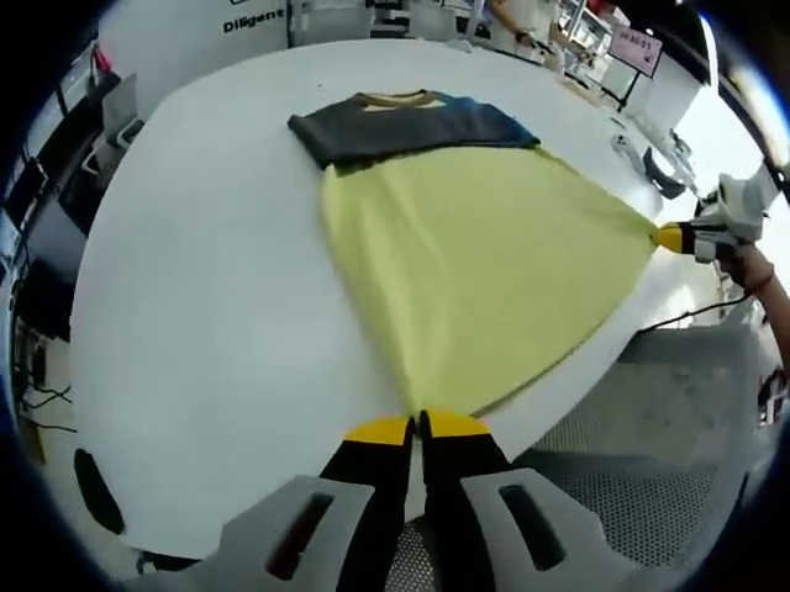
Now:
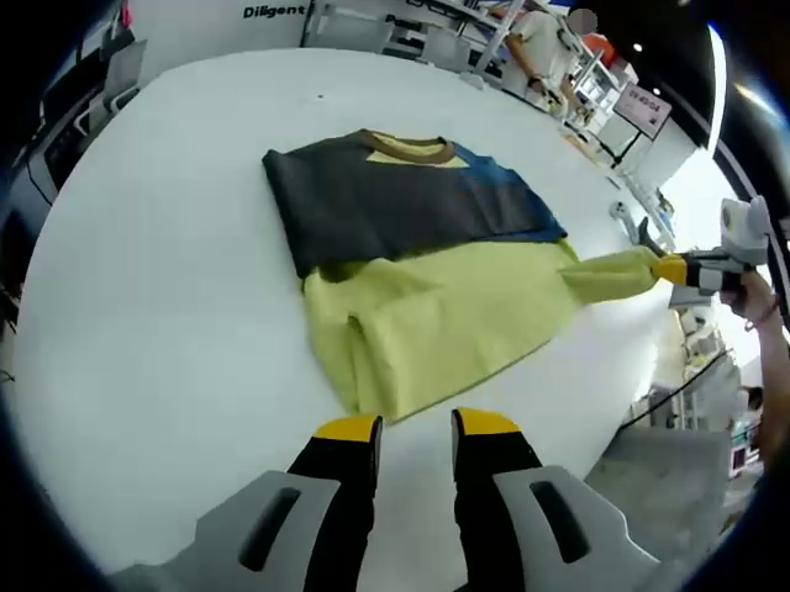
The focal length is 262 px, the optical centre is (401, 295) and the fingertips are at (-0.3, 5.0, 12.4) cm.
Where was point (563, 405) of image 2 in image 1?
[566, 289]
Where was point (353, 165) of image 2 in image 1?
[353, 115]
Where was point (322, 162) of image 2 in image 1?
[330, 116]
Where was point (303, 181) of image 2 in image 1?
[320, 131]
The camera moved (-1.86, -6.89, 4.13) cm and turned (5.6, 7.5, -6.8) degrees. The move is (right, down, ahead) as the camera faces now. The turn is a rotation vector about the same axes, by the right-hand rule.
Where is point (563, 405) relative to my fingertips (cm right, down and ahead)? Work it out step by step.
Same point in image 1: (566, 289)
Lens distortion: too large to triangulate
Depth by eye: about 18.3 cm
Right of the camera: about 14.3 cm
Down from the camera: about 9.6 cm
From the fingertips = (right, down, depth) - fingertips = (14.3, 9.6, 18.3) - (-0.3, 5.0, 12.4) = (14.6, 4.6, 5.9) cm
Would the fingertips close on that exact spot? no
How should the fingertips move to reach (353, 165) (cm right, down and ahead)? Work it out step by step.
Same point in image 1: (353, 115)
Lens distortion: too large to triangulate
Depth by eye: about 23.1 cm
Right of the camera: about -4.7 cm
Down from the camera: about -12.7 cm
From the fingertips = (right, down, depth) - fingertips = (-4.7, -12.7, 23.1) - (-0.3, 5.0, 12.4) = (-4.4, -17.7, 10.7) cm
Would the fingertips close on that exact spot? no
